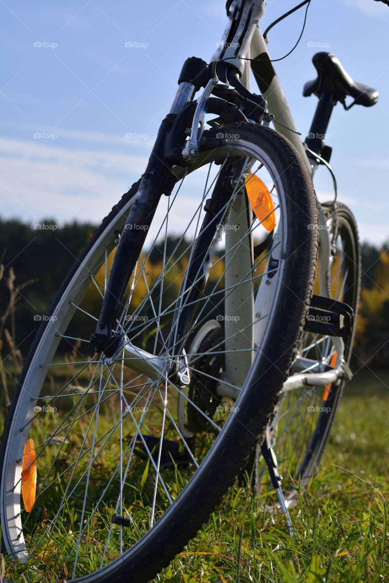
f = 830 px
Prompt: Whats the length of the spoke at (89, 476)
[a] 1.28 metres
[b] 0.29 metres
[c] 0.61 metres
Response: [b] 0.29 metres

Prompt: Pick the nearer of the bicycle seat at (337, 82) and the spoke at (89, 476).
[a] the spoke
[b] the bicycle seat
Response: [a] the spoke

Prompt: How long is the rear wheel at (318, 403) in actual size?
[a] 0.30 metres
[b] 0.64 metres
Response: [b] 0.64 metres

